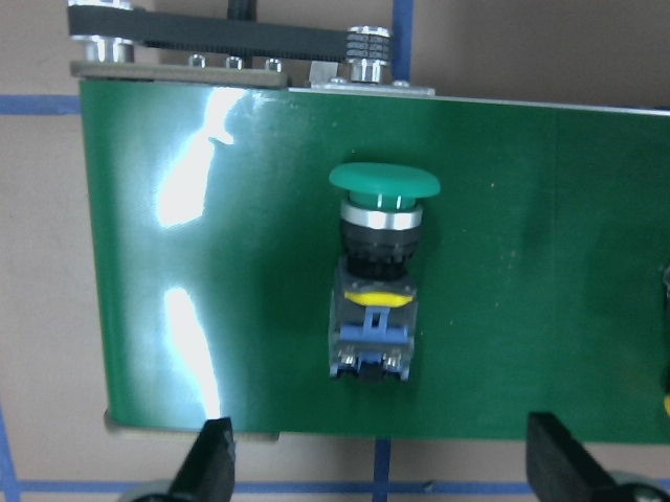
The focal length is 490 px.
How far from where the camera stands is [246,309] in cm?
20.3

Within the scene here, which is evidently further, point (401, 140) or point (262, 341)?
point (262, 341)

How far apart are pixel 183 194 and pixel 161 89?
0.128ft

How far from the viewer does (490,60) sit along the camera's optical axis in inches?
9.63

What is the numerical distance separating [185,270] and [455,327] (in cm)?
11.6

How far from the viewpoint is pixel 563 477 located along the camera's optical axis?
12.0 centimetres

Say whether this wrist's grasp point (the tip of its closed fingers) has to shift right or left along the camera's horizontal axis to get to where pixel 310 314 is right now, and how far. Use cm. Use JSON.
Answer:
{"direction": "left", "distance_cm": 2.4}

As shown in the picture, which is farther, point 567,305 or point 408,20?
point 408,20

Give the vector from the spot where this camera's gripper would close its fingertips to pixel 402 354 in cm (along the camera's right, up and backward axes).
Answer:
(1.3, 1.8, -2.9)

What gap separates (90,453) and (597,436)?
0.952ft

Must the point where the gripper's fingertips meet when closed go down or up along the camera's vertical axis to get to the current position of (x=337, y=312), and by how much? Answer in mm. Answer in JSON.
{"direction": "up", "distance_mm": 35}

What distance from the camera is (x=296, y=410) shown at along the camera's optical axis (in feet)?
0.705

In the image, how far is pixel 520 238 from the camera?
0.199 metres

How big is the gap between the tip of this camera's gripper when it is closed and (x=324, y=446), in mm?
162

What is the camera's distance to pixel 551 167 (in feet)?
0.627

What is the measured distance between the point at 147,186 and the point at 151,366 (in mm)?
77

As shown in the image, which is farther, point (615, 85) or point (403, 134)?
point (615, 85)

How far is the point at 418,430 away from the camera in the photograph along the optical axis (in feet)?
0.718

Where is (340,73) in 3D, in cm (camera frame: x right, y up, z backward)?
(0.1, 7.5, -20.3)

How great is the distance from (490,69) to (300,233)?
135 mm

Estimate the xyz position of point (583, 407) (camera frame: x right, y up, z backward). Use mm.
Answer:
(111, -70, -219)

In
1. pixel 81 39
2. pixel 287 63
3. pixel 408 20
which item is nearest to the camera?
pixel 81 39

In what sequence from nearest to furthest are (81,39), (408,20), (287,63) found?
(81,39) < (287,63) < (408,20)

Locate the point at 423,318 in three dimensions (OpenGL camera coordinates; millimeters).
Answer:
(36, -28, -206)

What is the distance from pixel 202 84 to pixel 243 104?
0.64 inches

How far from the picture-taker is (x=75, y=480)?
31.1 centimetres

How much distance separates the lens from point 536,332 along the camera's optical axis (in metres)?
0.210
